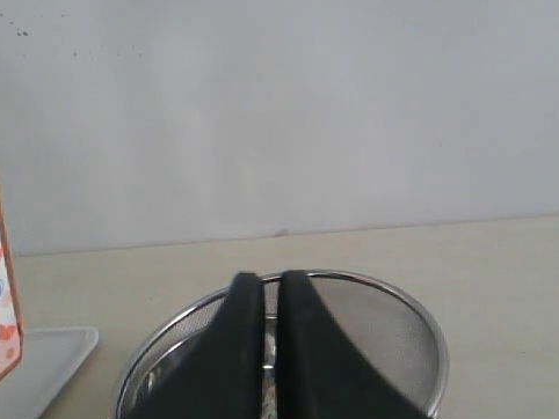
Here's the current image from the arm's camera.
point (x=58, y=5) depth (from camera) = 678mm
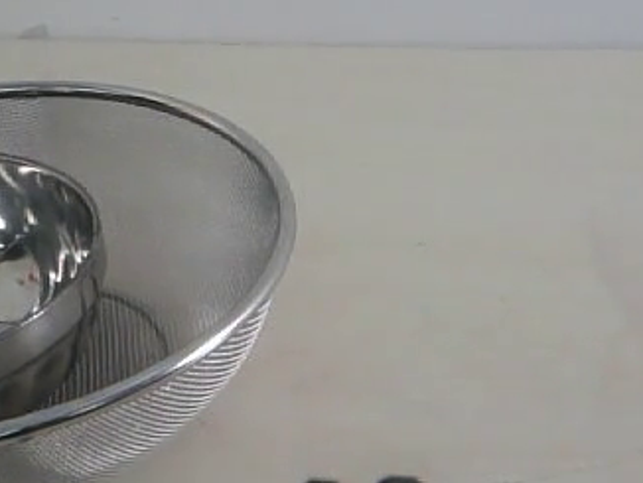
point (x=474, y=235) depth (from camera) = 484mm
